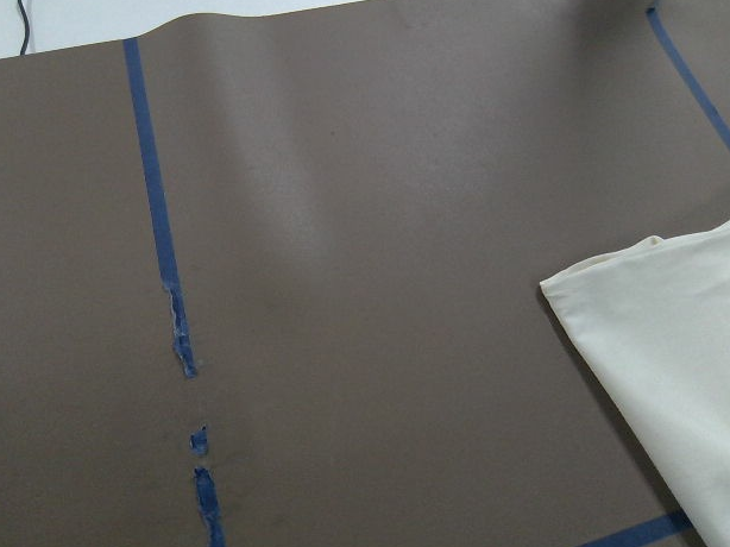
camera-to-spot at (x=211, y=79) distance (meters):
0.39
camera-to-spot at (x=76, y=259) distance (meters):
0.33
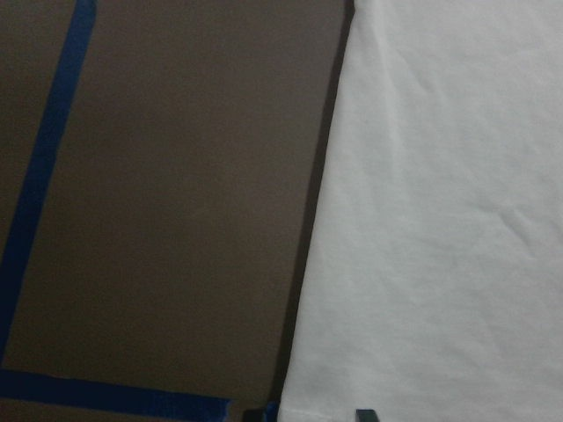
camera-to-spot at (x=252, y=360) distance (meters):
0.17
camera-to-spot at (x=500, y=402) distance (meters):
0.18
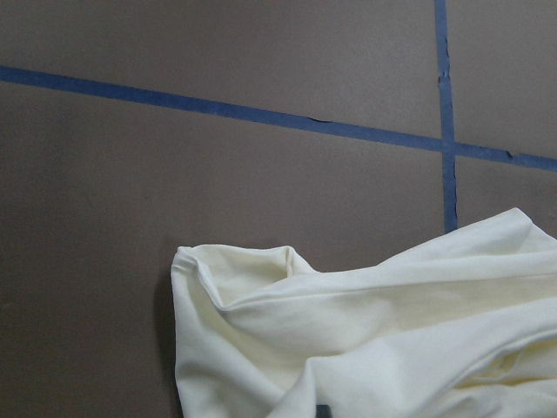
camera-to-spot at (x=59, y=218) distance (meters):
0.23
camera-to-spot at (x=451, y=171) distance (meters):
0.28
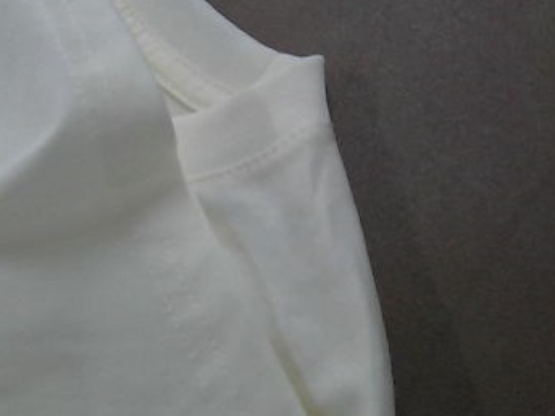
camera-to-spot at (x=47, y=86) distance (meters):
0.20
camera-to-spot at (x=329, y=328) distance (meters):
0.18
